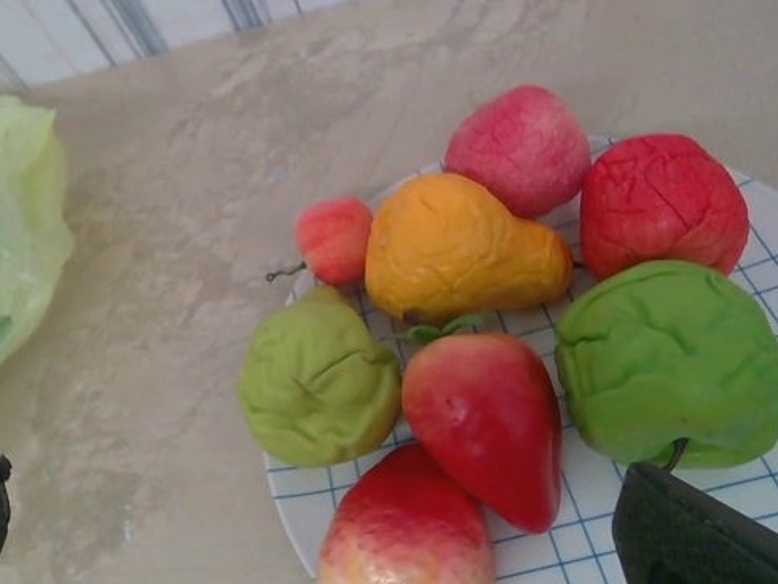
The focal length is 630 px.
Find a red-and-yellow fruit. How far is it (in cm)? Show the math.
Location: (405, 548)
Opposite edges: (319, 555), (493, 555)
Size in the image = 493 - 319 = 174 px
Actual size ≈ 5.8 cm
Depth = focal length × actual size / size in the image = 630 × 5.8 / 174 = 21.0 cm
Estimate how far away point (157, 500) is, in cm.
30.1
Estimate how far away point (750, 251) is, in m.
0.26
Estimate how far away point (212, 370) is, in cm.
32.9
